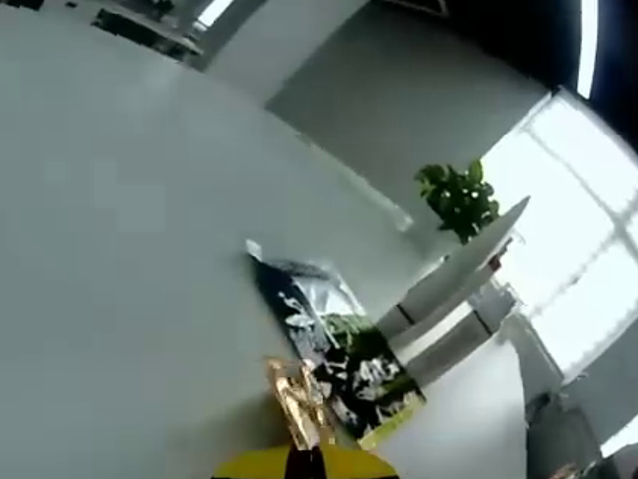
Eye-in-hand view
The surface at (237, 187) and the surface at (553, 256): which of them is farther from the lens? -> the surface at (553, 256)
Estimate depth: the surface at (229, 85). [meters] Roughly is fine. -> 2.38 m
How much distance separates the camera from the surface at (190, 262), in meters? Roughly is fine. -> 0.17 m
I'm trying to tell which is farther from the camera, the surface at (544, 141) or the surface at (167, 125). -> the surface at (544, 141)
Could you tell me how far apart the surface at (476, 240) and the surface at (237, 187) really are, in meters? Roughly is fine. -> 0.22 m
